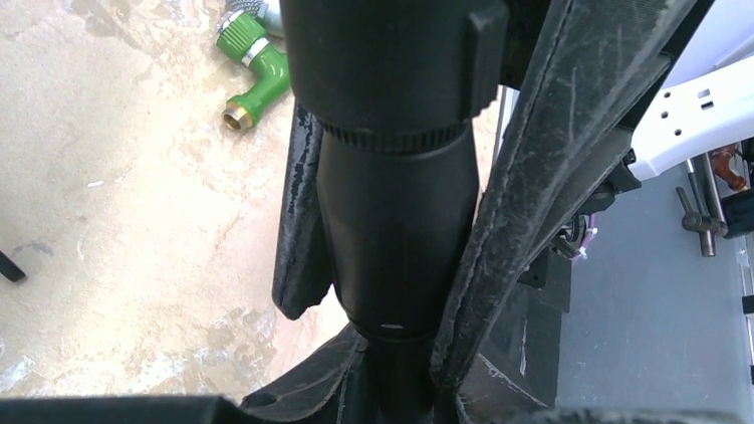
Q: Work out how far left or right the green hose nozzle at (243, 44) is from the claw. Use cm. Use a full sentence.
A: The side-to-side move that centers the gripper on the green hose nozzle at (243, 44) is 14.8 cm to the left.
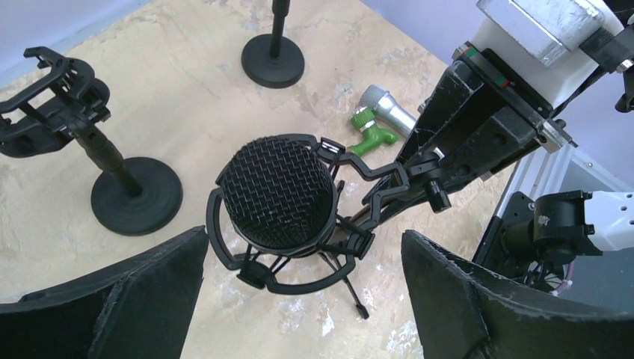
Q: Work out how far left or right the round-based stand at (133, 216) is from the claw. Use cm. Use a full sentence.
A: The side-to-side move that centers the gripper on the round-based stand at (133, 216) is 23.5 cm to the left.
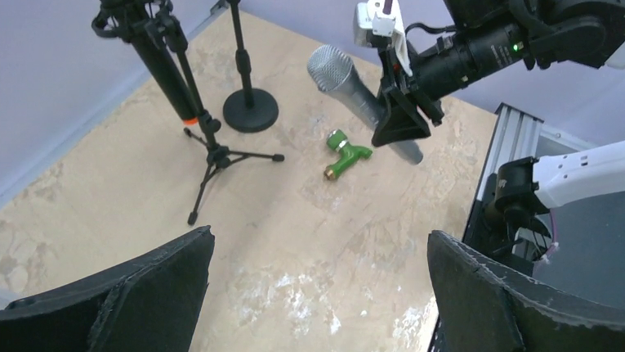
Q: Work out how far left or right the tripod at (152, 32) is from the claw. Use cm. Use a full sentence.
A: The side-to-side move that centers the gripper on the tripod at (152, 32) is 18.9 cm to the left.
